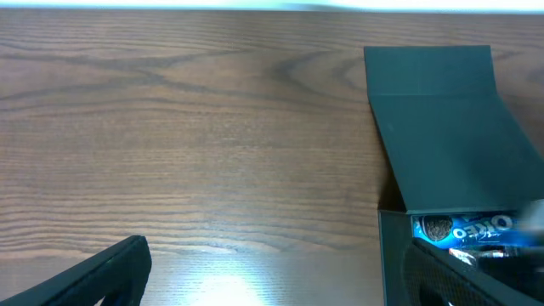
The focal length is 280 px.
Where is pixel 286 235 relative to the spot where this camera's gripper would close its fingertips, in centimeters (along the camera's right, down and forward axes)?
(1.7, 7.8, 28.2)

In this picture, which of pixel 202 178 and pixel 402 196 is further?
pixel 202 178

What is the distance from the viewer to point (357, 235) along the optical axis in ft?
1.252

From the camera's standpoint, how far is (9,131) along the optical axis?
37.9 cm

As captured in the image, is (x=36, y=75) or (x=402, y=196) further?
(x=36, y=75)

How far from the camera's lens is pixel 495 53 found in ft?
1.400

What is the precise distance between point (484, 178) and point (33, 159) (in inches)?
23.11

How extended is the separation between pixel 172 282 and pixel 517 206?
428mm

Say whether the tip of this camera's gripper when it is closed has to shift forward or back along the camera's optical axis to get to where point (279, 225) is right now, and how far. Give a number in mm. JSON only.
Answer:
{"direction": "forward", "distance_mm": 283}

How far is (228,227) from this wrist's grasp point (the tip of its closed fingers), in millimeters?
295

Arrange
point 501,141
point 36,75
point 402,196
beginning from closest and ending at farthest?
point 402,196, point 501,141, point 36,75

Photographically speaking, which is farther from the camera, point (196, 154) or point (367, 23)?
point (367, 23)

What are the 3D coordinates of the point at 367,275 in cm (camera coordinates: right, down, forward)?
(12.8, 16.8, 37.5)

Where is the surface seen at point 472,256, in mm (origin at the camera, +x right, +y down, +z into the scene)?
(244, 127, 337)

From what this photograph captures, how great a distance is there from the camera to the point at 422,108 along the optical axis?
395 mm

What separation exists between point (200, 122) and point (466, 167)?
1.155ft

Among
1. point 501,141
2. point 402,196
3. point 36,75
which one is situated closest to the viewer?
point 402,196

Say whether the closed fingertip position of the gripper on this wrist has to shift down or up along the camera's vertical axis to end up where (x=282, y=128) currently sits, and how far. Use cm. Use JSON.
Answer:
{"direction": "up", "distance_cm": 6.9}

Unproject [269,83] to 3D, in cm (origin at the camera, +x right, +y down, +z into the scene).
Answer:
(-0.6, -10.2, 40.4)

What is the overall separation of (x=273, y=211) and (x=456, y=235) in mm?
231

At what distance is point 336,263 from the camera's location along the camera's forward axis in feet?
1.233

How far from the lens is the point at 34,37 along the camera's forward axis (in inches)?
15.63

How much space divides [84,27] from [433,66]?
0.526 meters

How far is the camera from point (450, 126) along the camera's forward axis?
0.377 metres

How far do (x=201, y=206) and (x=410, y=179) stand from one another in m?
0.271

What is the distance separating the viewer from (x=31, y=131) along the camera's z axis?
1.247 feet

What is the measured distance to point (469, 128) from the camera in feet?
1.233
